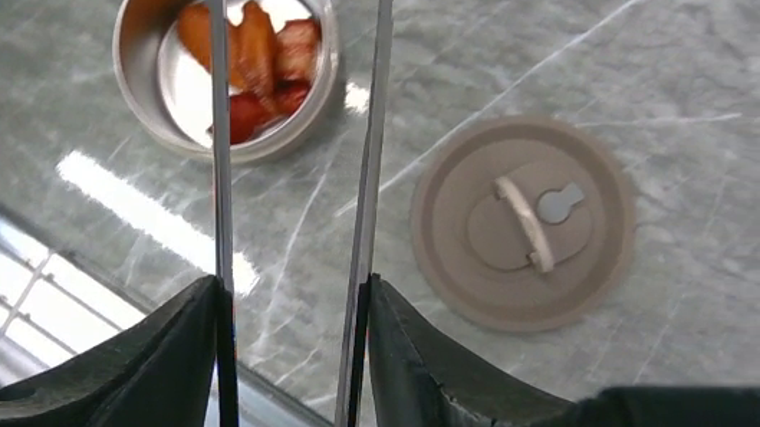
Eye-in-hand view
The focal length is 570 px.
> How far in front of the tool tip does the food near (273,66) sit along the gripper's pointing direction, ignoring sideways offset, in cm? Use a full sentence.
The remaining forward travel before the fingers are even with the food near (273,66) is 17.2 cm.
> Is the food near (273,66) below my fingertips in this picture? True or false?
False.
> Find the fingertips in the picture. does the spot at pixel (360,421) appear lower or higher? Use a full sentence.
The spot at pixel (360,421) is lower in the picture.
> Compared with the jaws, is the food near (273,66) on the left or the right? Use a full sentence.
To bring the tool in line with the food near (273,66), nudge it left.
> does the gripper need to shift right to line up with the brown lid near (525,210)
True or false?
true
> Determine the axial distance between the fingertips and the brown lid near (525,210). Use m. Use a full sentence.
In the pointing direction, the distance still to close between the jaws and the brown lid near (525,210) is 0.096 m.
